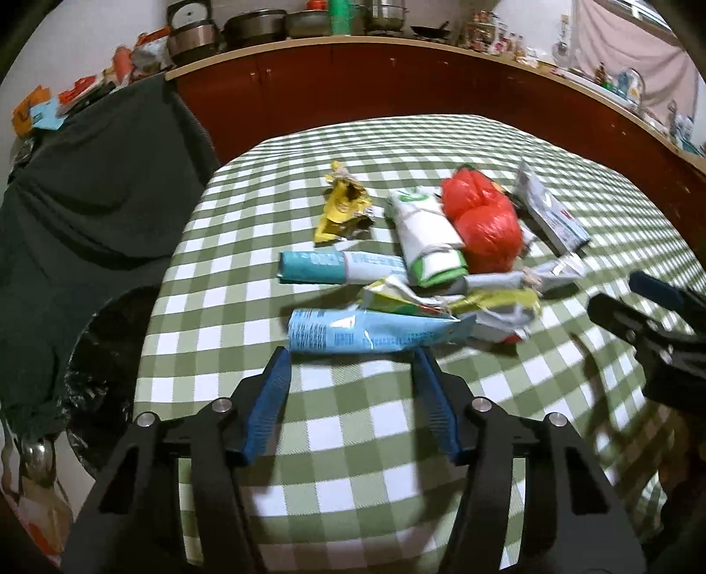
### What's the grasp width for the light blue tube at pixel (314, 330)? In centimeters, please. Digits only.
1.8

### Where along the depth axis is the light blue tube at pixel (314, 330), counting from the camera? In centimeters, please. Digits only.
11.7

